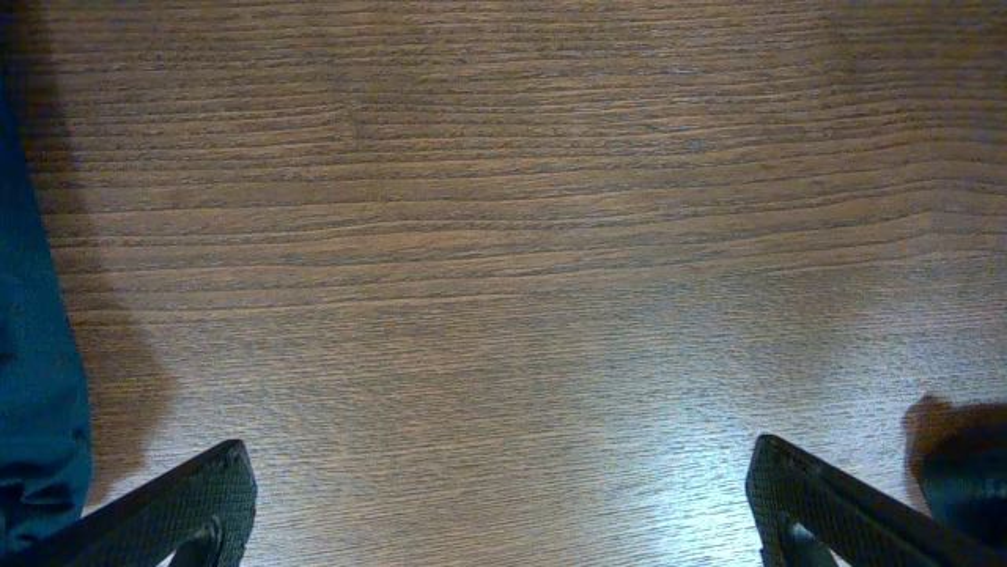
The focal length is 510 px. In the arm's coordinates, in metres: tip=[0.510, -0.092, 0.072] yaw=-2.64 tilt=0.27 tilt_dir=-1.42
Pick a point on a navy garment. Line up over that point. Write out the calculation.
Navy garment: pixel (43, 385)
Going straight down, the gripper lands at: (480, 335)
Gap right in the image ≈ -0.127 m
Gap up in the image ≈ -0.007 m
Image right, in the arm's axes = (cos(yaw), sin(yaw)) = (cos(-2.64), sin(-2.64)) = (-0.877, -0.481)
Image up, in the arm's axes = (-sin(yaw), cos(yaw)) = (0.481, -0.877)
Move = gap right · image right + gap up · image up = -0.127 · (-0.877, -0.481) + (-0.007) · (0.481, -0.877) = (0.108, 0.067) m
New position = tip + move = (0.510, -0.092) + (0.108, 0.067) = (0.618, -0.025) m
Length of the move = √(0.108² + 0.067²) = 0.127 m
Lined up to begin with (within 0.02 m)? 0.127 ≥ 0.02, so no
